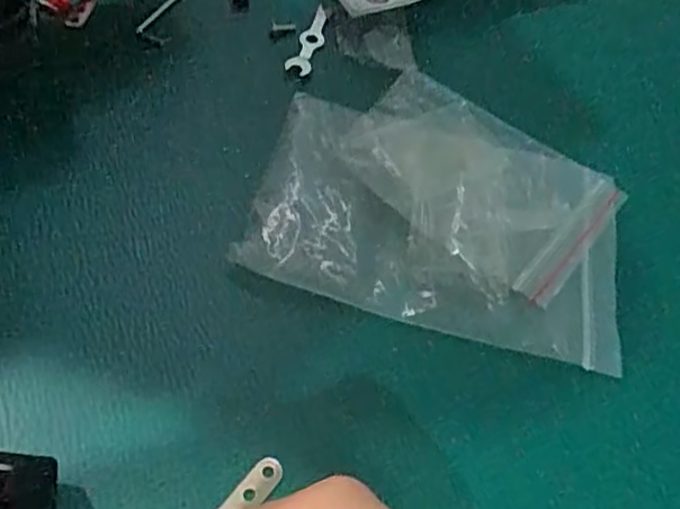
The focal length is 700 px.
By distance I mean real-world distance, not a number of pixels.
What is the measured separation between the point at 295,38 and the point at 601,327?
0.23 metres

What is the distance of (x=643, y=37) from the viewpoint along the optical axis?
0.42 m

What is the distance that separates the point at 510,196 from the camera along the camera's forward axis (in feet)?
1.06

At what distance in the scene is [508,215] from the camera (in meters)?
0.32

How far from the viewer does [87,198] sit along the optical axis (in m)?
0.31

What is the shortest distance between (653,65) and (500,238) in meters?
0.18

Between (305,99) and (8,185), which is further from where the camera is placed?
(305,99)

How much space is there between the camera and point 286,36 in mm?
388

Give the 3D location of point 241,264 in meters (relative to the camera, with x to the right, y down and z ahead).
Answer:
(-0.041, 0.004, 0.292)

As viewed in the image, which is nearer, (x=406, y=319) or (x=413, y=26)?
(x=406, y=319)

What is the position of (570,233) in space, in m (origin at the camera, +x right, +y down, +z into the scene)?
(0.105, -0.010, 0.318)

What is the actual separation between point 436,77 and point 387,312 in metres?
0.14

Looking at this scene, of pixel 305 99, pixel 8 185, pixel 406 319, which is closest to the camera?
pixel 406 319

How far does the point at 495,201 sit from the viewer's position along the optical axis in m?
0.32

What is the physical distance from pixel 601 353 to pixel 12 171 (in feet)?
0.89

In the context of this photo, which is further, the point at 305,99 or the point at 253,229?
the point at 305,99

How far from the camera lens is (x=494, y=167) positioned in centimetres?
33.1

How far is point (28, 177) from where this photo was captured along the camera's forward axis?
1.046 ft

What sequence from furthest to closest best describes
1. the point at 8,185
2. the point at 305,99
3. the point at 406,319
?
the point at 305,99 > the point at 8,185 > the point at 406,319

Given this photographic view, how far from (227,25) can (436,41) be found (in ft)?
0.40

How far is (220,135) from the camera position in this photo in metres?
0.34

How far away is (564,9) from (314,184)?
21.3cm

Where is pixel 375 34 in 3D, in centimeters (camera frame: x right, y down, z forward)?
(2.0, -12.1, 38.5)
